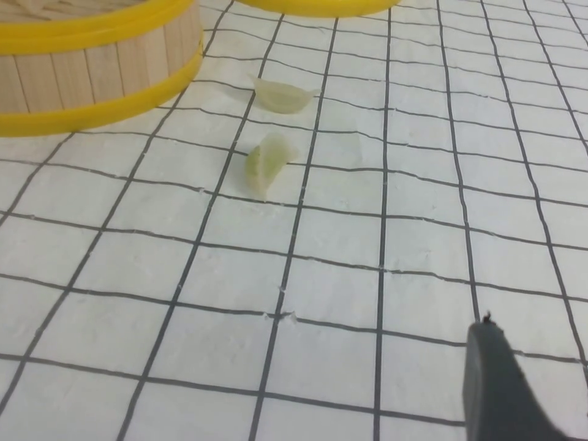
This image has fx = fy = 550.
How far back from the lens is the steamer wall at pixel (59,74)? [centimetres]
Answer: Somewhere near 32.7 centimetres.
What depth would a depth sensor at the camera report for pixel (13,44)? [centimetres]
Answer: Approximately 31.0 centimetres.
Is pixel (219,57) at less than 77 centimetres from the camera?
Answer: Yes.
